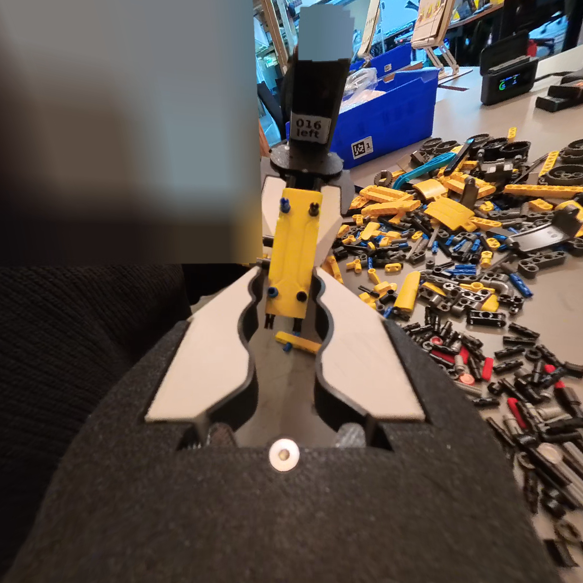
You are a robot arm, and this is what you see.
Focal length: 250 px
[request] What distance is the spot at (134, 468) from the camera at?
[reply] roughly 5.3 cm
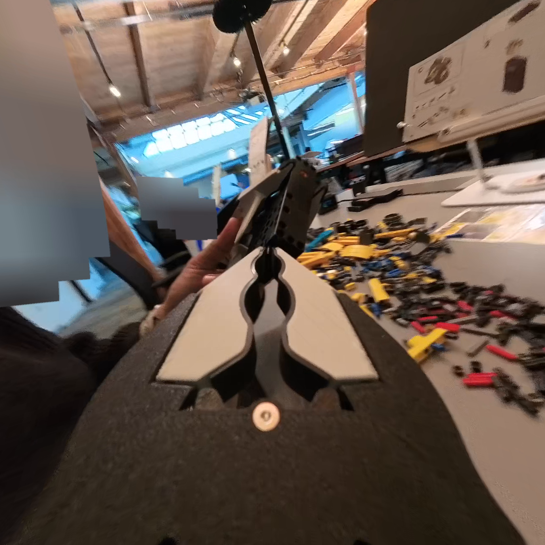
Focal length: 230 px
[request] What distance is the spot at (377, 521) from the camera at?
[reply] roughly 3.9 cm
